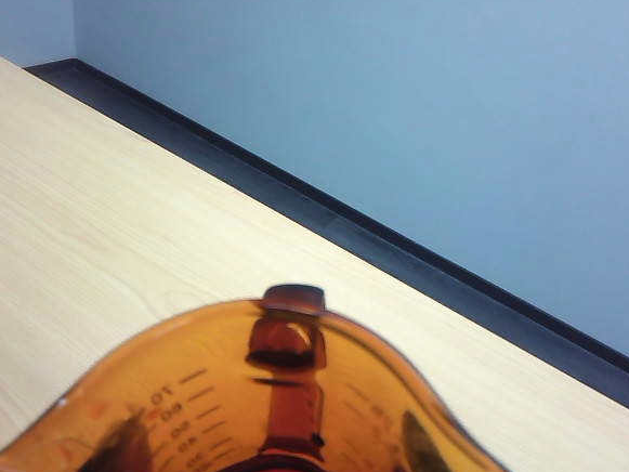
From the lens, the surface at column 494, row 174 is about 161 centimetres away.
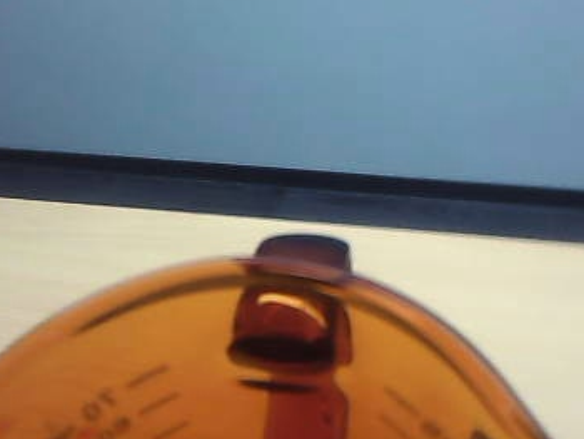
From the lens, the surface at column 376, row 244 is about 55 centimetres away.
